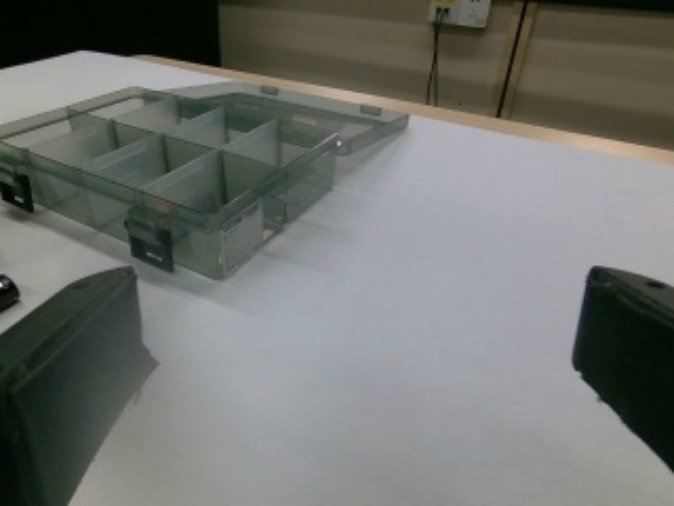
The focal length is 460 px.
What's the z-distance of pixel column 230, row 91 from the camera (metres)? approx. 0.493 metres
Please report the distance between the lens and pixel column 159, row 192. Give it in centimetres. approx. 23.6 centimetres
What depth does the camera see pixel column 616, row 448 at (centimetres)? approx. 16.7 centimetres
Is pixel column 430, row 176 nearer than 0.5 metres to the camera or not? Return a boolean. true
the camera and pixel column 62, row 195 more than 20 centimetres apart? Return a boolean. true
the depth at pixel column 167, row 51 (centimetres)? approx. 123.8 centimetres
